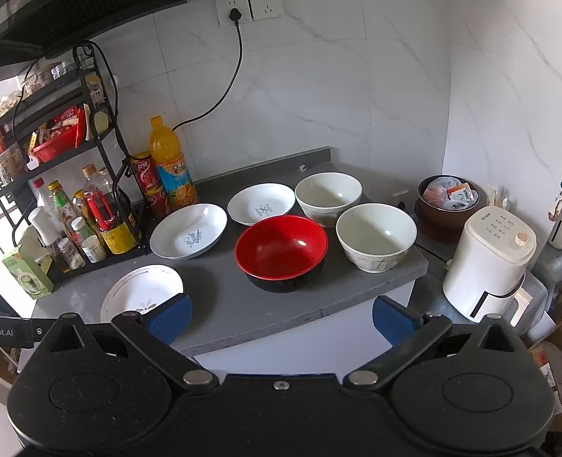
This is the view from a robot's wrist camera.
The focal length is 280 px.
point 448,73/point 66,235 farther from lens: point 448,73
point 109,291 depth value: 57.0 centimetres
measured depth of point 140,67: 57.3 centimetres
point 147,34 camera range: 52.8 centimetres
